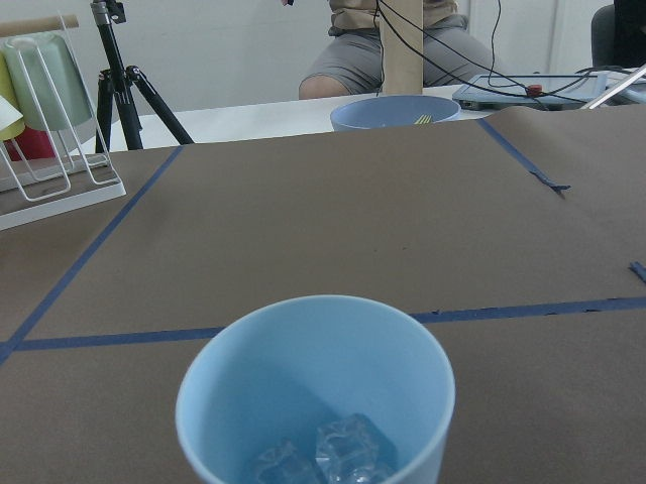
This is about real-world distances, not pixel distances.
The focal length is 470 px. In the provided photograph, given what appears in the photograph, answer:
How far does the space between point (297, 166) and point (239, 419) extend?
1.315ft

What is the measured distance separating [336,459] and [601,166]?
41.4 centimetres

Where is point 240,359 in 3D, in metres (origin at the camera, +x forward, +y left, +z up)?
(0.154, 0.027, -0.038)

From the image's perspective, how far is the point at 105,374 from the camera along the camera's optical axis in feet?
0.88

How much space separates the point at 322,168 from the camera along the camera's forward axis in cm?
51.7

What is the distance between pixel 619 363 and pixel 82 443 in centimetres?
27.1

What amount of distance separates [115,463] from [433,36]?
1.50m

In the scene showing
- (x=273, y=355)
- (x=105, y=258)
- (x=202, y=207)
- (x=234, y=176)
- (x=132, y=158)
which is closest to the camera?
(x=273, y=355)

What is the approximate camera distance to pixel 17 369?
279 millimetres

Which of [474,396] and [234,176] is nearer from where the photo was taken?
[474,396]

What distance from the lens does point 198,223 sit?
1.405 feet

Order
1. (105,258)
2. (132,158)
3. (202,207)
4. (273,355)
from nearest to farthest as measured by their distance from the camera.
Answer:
(273,355) < (105,258) < (202,207) < (132,158)

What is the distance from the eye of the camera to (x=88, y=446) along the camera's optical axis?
0.23m

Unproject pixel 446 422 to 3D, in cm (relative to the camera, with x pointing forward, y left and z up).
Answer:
(13.0, -3.4, -4.9)

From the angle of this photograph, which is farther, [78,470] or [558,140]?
[558,140]

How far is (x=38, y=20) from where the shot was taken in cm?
45.0

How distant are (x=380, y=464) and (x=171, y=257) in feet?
0.86

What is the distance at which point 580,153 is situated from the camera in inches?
19.02

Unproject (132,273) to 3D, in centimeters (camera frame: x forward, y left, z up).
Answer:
(36.2, 14.7, -2.2)

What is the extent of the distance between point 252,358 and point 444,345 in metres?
0.14

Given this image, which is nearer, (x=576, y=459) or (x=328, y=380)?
(x=328, y=380)

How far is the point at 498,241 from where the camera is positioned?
351 millimetres

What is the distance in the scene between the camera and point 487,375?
9.46 inches
